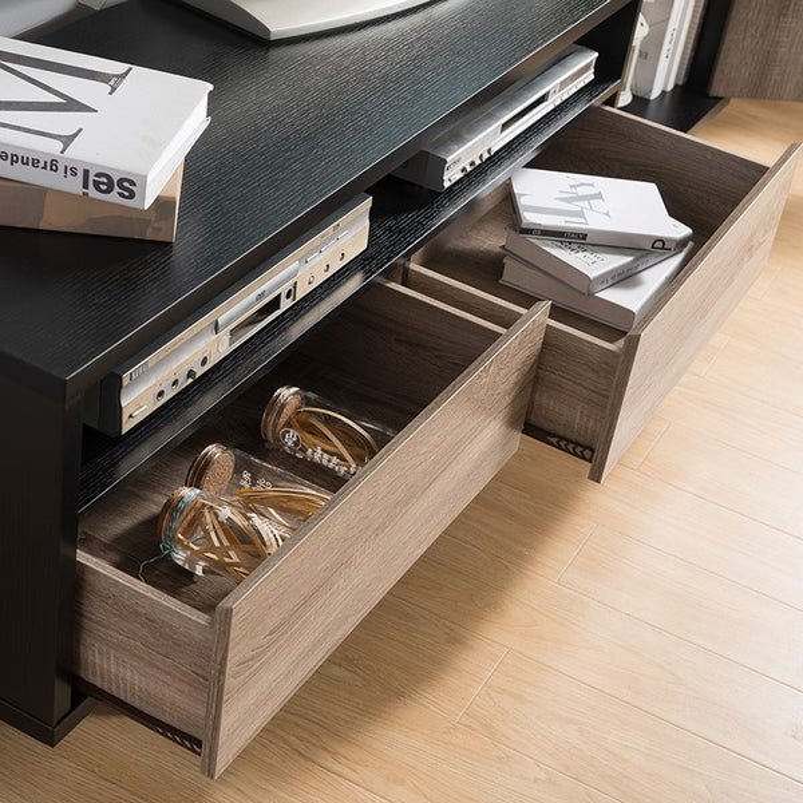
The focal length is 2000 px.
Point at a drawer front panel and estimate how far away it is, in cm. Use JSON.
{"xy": [364, 542], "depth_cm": 187.6}
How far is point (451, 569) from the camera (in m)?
2.234
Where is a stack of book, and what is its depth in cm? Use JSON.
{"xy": [593, 244], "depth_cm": 234.7}
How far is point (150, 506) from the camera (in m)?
1.979
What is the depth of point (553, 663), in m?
2.141
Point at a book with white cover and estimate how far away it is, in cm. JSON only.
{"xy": [606, 300], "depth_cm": 228.4}
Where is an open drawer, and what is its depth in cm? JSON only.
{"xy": [336, 550], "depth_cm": 181.7}
